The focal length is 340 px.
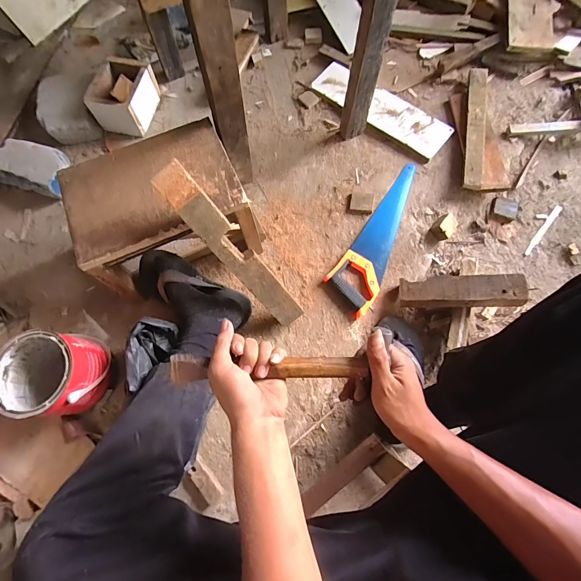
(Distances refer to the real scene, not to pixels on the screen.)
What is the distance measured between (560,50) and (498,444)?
3.566 feet

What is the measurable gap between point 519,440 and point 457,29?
1.108 m

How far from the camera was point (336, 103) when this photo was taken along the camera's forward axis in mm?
941

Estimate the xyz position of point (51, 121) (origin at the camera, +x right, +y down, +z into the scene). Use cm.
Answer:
(-63.3, -44.9, 88.9)

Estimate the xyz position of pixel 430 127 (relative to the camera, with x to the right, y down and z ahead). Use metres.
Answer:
(0.376, -0.440, 0.903)

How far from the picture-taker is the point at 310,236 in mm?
830

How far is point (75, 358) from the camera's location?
2.026 feet

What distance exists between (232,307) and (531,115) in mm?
959

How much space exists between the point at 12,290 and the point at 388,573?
94.2 cm

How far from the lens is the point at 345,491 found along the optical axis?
686 millimetres

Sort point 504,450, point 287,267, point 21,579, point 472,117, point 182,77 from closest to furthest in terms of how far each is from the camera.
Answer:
1. point 21,579
2. point 504,450
3. point 287,267
4. point 472,117
5. point 182,77

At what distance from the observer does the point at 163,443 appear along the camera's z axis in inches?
19.64

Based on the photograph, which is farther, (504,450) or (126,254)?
(126,254)

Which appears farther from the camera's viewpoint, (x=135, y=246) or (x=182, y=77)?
(x=182, y=77)

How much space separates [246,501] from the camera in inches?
12.79

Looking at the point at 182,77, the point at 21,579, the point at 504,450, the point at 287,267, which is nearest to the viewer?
the point at 21,579

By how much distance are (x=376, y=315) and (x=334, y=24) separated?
0.879 metres

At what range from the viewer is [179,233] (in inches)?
24.74

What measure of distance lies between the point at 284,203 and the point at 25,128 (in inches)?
30.08

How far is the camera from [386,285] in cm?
78.3

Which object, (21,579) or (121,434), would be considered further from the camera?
(121,434)

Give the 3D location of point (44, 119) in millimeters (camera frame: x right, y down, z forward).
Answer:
(-657, -456, 895)

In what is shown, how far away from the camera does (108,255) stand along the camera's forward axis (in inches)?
23.59
